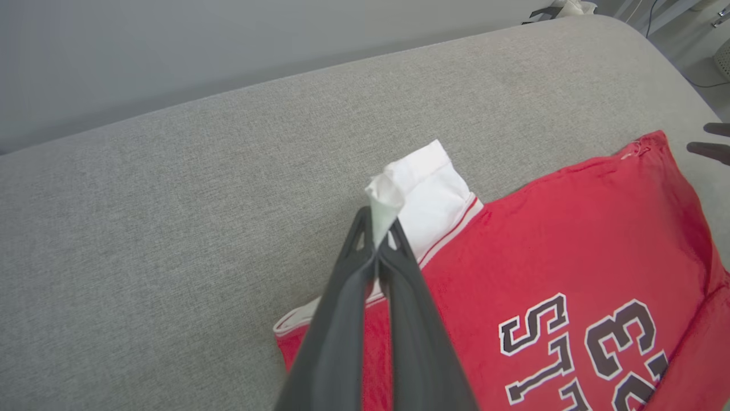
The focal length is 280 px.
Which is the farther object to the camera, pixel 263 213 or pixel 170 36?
pixel 170 36

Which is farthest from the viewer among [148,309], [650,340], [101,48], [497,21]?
[497,21]

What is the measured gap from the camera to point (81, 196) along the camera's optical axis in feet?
0.627

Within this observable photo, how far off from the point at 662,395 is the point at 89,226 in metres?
0.457

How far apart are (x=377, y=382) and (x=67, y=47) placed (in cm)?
51.2

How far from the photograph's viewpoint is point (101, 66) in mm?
366

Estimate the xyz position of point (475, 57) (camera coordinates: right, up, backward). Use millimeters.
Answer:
(134, 166, -334)

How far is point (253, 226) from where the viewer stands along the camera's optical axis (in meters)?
0.199

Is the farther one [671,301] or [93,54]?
[93,54]

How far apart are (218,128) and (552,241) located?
0.300 m

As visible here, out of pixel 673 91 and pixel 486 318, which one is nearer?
pixel 486 318

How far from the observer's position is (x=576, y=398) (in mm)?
195

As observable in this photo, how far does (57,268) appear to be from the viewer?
0.555 feet

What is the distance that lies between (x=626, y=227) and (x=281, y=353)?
0.324 meters

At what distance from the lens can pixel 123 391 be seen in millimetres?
151

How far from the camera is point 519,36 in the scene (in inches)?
14.86

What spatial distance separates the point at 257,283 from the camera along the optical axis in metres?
0.185

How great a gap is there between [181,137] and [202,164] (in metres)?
0.036

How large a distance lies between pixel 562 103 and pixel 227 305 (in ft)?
1.264

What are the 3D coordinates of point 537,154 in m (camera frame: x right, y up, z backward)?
(0.170, 0.040, -0.271)

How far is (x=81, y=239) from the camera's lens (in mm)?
178

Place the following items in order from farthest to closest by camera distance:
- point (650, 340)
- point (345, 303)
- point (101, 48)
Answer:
point (101, 48) > point (650, 340) > point (345, 303)

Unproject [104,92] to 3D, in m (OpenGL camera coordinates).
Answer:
(-0.390, 0.155, -0.400)
